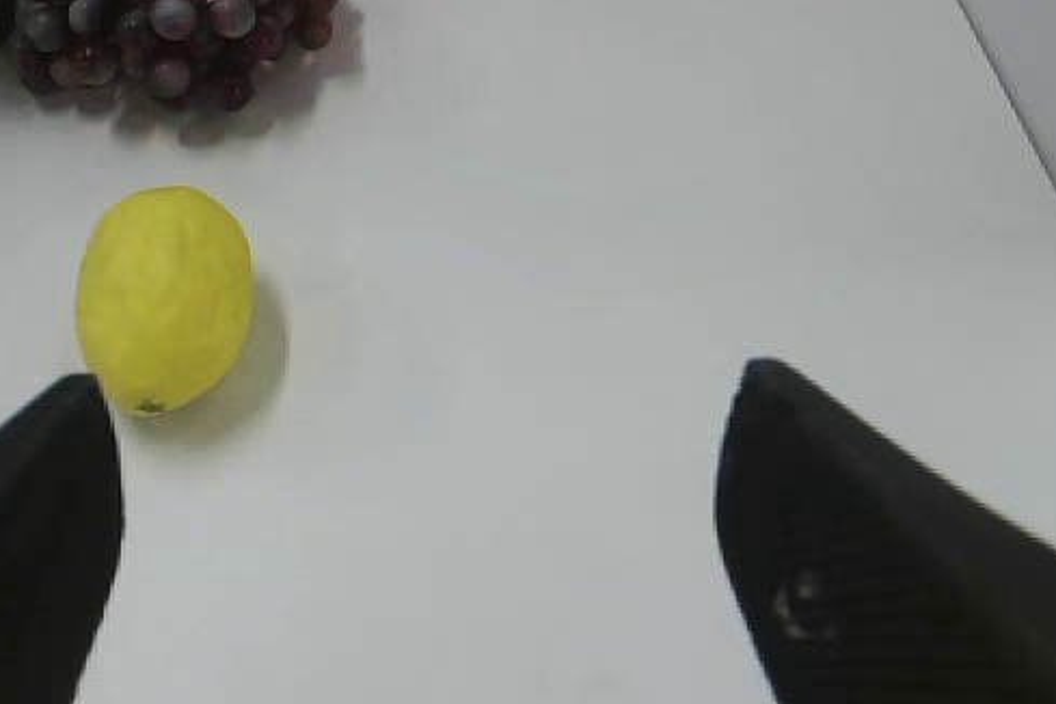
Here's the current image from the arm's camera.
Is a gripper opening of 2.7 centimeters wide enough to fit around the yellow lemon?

No

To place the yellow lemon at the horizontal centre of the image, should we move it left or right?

Right

